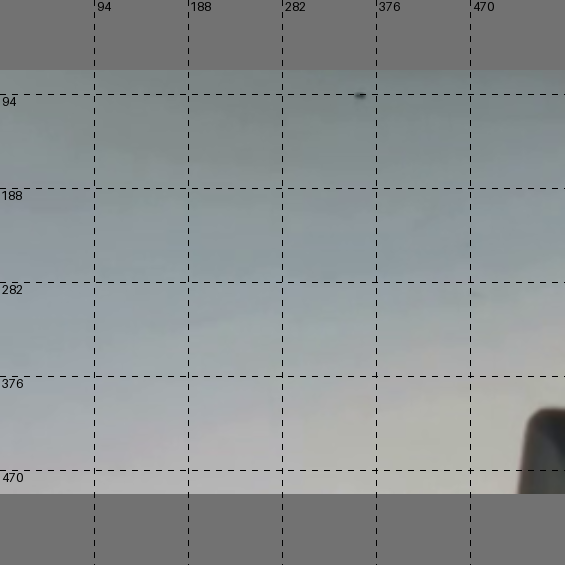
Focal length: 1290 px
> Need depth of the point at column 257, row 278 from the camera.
approximately 32.3 cm
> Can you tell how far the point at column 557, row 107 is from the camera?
approximately 35.7 cm
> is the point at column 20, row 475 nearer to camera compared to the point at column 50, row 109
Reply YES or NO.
YES
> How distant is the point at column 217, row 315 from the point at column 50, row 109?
approximately 9.4 cm
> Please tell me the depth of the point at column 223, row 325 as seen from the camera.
approximately 31.3 cm
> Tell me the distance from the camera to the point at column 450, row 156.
approximately 34.5 cm
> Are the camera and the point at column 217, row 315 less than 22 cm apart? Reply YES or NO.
NO
